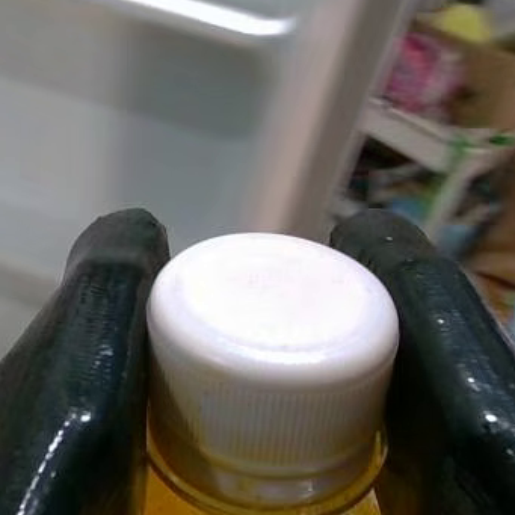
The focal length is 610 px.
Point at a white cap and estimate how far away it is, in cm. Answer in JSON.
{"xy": [275, 329], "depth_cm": 6.4}
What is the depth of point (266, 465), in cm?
6.5
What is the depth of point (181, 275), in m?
0.072
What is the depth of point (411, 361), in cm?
6.6
